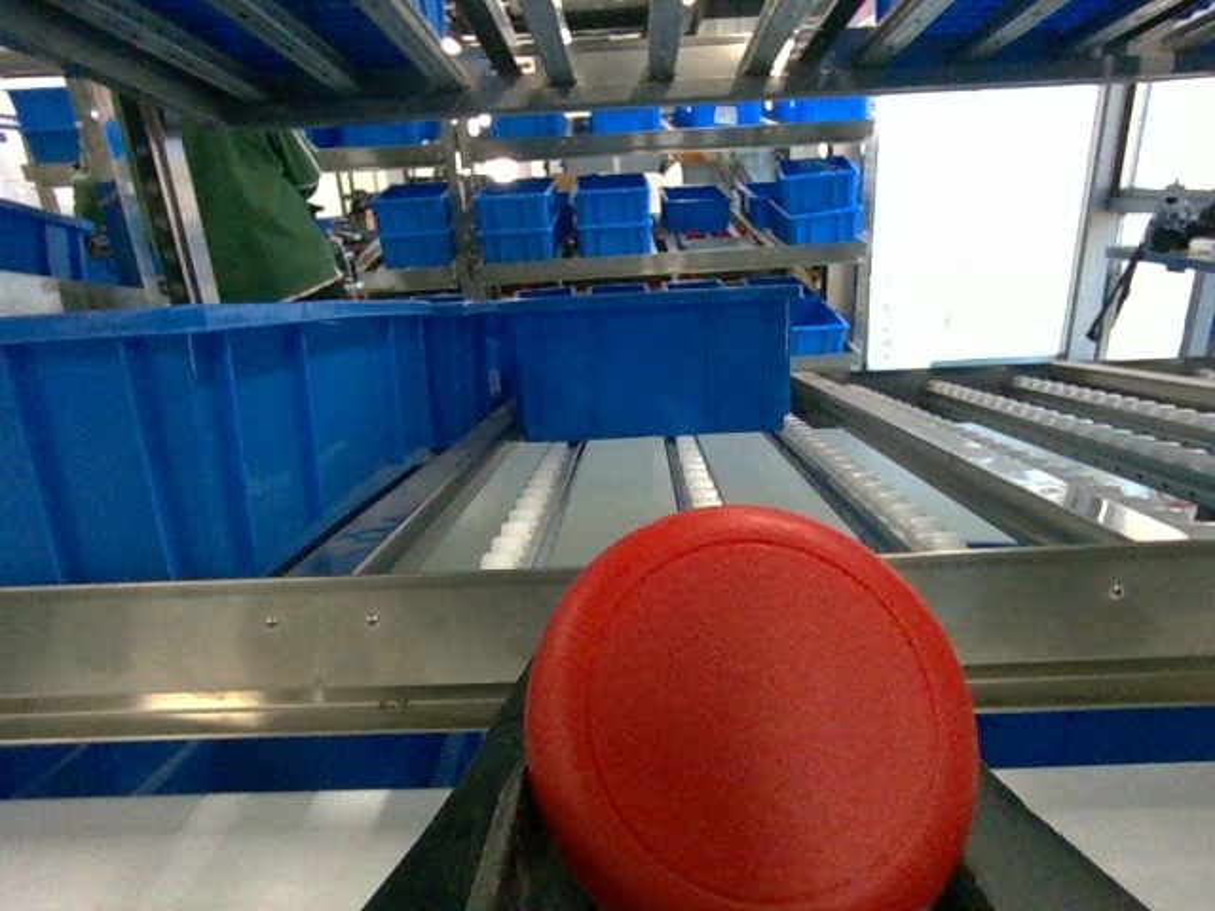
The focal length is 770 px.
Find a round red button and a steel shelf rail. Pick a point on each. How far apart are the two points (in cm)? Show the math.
Round red button: at (754, 712), depth ≈ 6.4 cm
Steel shelf rail: at (268, 646), depth ≈ 42.2 cm
Difference in the image plane ≈ 22.0 cm
Depth difference = 42.2 - 6.4 = 35.8 cm
Straight-line distance = √(difference in the image plane² + depth difference²) = √(22.0² + 35.8²) = 42.0 cm
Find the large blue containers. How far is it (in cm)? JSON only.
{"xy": [228, 426], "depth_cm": 42.8}
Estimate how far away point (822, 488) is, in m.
0.773
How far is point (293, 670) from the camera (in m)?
0.427
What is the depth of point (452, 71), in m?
1.001
